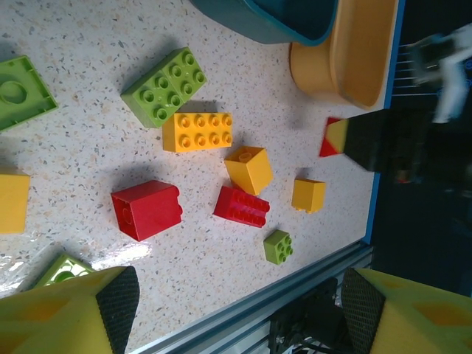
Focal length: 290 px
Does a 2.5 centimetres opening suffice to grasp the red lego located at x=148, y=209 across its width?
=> no
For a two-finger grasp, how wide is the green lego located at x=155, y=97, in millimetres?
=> 34
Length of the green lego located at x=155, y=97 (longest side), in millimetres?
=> 66
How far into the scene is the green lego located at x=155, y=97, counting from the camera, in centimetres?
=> 20.7
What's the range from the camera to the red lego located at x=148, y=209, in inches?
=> 8.2
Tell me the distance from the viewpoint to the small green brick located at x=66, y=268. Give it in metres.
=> 0.191
